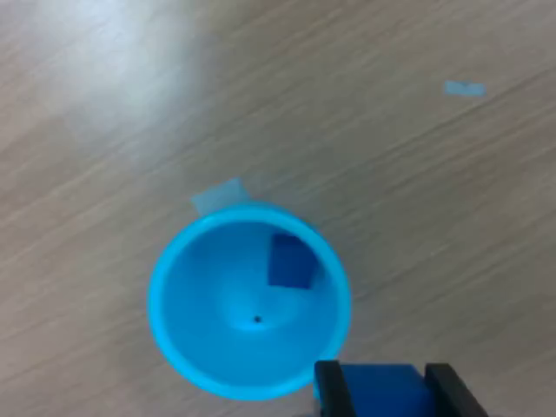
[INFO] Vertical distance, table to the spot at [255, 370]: 2 inches.
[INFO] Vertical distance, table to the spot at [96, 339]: 0 inches.
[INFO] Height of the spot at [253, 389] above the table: 3 inches.
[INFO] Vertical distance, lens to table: 13 inches.
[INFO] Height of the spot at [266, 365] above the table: 2 inches.
